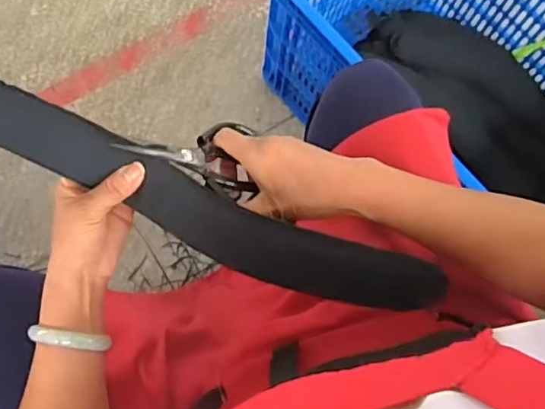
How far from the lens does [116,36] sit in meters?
1.123

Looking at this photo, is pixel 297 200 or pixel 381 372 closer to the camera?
pixel 381 372

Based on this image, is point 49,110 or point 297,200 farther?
point 297,200

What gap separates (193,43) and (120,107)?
0.205 m

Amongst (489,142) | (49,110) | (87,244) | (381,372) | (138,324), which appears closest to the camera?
(381,372)

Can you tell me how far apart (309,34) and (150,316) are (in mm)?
527

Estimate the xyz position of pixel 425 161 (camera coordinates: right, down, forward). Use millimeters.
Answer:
(159, -45, 591)

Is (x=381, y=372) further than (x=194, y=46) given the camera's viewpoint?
No

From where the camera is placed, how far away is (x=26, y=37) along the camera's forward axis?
110.3 centimetres

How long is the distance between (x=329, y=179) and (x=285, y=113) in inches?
26.66

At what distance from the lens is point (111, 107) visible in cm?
108.2

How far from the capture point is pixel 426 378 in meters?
0.330

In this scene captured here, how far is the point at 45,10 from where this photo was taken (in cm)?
112.6

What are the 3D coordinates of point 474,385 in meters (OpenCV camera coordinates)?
(0.109, 0.099, 0.307)

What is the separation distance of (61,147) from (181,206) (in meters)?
0.107

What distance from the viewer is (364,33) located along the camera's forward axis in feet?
3.835

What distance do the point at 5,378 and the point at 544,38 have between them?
101.7 centimetres

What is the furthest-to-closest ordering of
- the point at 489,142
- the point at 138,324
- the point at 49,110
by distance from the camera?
1. the point at 489,142
2. the point at 138,324
3. the point at 49,110

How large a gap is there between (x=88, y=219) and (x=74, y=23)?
0.832 meters

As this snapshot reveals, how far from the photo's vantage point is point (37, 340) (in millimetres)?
443

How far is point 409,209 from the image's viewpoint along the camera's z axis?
1.485ft

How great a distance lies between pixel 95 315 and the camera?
1.522 feet

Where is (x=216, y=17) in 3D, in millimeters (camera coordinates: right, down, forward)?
(-119, -392, 1152)
